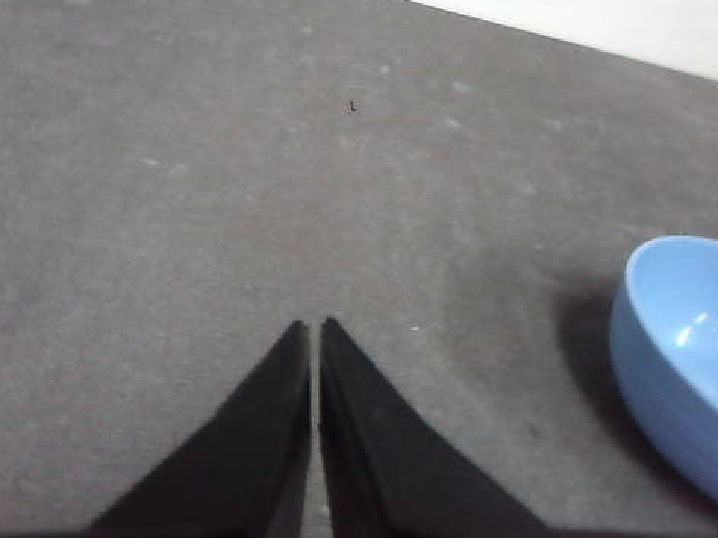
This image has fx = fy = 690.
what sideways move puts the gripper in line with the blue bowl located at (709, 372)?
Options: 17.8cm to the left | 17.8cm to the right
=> 17.8cm to the right
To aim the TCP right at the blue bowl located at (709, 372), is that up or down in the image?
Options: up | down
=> down
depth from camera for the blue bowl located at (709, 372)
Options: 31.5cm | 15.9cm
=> 31.5cm
